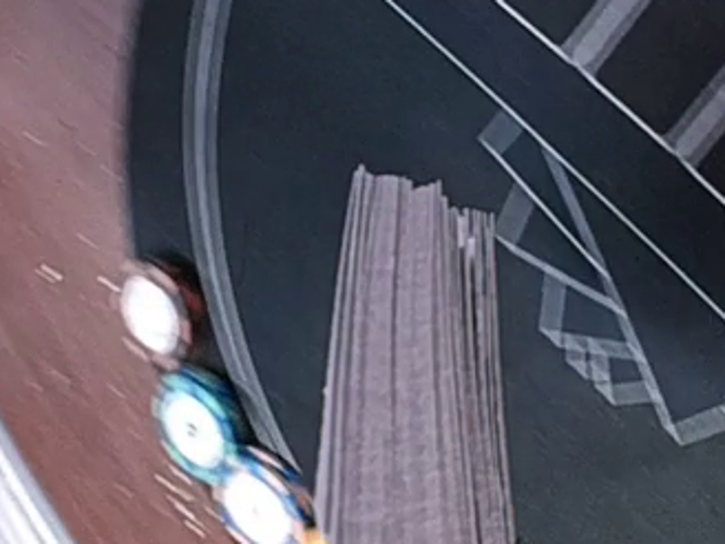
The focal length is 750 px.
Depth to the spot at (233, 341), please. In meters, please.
Approx. 0.268 meters.
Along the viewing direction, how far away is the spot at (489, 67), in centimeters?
Approx. 19.5 centimeters.
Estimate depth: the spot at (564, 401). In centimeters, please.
Approx. 19.5 centimeters.
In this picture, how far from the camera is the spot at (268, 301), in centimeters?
Approx. 25.5 centimeters.
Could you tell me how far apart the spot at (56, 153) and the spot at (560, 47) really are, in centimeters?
Approx. 24.6 centimeters.
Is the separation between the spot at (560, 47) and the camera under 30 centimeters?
Yes.
